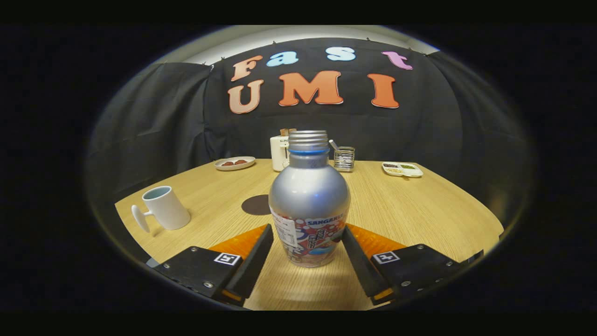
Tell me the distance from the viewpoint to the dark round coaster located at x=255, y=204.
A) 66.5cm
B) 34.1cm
B)
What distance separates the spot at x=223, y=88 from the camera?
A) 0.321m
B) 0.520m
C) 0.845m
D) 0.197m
C)
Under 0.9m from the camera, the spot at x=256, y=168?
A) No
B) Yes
B)
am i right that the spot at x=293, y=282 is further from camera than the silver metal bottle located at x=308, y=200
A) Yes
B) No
A)
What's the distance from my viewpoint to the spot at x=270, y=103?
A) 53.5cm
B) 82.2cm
B)
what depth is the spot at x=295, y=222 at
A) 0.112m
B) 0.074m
A)
